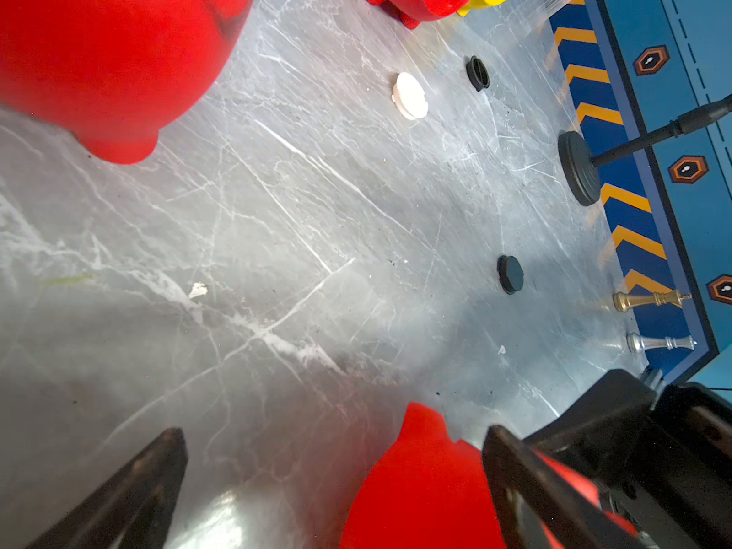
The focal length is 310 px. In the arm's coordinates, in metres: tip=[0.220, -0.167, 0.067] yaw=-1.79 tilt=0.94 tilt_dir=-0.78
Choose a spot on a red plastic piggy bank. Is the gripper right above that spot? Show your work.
Red plastic piggy bank: pixel (104, 67)
Spot straight below the gripper: (265, 420)
Offset right in the picture ≈ -0.072 m
Offset up in the picture ≈ 0.085 m
Picture right, in the arm's axes = (cos(yaw), sin(yaw)) = (cos(-1.79), sin(-1.79)) = (-0.217, -0.976)
Picture up, in the arm's axes = (-sin(yaw), cos(yaw)) = (0.976, -0.217)
Move = offset right · picture right + offset up · picture up = -0.072 · (-0.217, -0.976) + 0.085 · (0.976, -0.217) = (0.099, 0.052) m
Goal = tip + move = (0.220, -0.167) + (0.099, 0.052) = (0.319, -0.115) m
Distance to move = √(0.099² + 0.052²) = 0.112 m
Lined up (within 0.02 m)? 0.112 ≥ 0.02, so no
